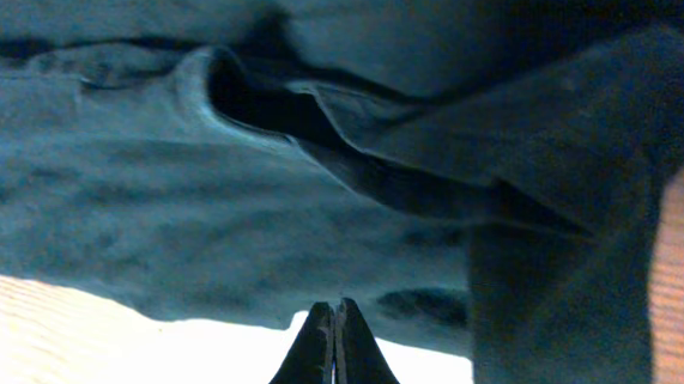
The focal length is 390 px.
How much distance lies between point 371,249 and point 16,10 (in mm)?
185

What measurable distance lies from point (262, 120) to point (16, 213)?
13.9 centimetres

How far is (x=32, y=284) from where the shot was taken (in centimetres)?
20.0

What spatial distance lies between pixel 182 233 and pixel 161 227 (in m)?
0.010

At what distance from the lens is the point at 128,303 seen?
0.582 feet

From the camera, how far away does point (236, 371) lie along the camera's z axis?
0.176 metres

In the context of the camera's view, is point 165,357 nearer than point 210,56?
No

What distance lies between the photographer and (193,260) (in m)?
0.161

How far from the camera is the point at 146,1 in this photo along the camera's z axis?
0.150 m

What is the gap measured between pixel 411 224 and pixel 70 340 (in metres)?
0.192

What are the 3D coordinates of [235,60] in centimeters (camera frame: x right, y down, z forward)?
(-3.5, -4.3, 12.5)

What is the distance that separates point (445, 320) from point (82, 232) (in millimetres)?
159

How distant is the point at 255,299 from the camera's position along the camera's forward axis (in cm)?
15.4

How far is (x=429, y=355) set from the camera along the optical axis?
0.150 metres

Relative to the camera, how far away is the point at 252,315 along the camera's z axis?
0.159 meters

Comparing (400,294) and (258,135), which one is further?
(400,294)

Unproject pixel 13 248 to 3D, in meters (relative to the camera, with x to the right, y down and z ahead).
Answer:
(-0.158, 0.027, 0.183)

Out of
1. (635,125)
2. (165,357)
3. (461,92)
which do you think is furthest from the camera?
(165,357)

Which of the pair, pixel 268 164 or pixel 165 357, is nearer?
pixel 268 164

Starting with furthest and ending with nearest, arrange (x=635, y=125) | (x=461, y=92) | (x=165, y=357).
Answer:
(x=165, y=357) → (x=461, y=92) → (x=635, y=125)

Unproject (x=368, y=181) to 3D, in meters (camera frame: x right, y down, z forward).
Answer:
(0.009, -0.004, 0.127)

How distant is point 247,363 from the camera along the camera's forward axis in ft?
0.569

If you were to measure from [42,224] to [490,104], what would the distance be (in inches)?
7.79
